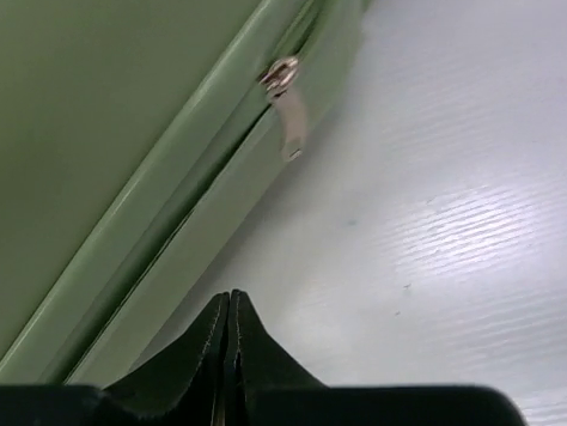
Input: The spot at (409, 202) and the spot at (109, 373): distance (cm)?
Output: 17.7
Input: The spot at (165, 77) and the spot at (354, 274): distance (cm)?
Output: 16.4
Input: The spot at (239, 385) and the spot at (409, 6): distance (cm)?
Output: 27.9
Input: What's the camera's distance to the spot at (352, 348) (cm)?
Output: 25.2
